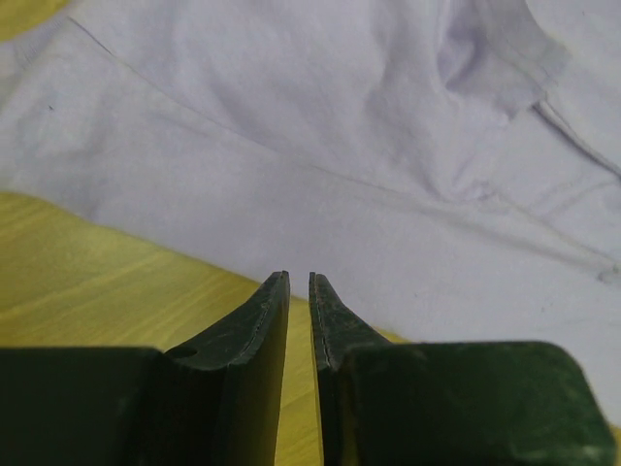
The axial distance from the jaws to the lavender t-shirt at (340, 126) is 9 centimetres.
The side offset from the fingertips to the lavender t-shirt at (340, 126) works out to 2 centimetres to the right.
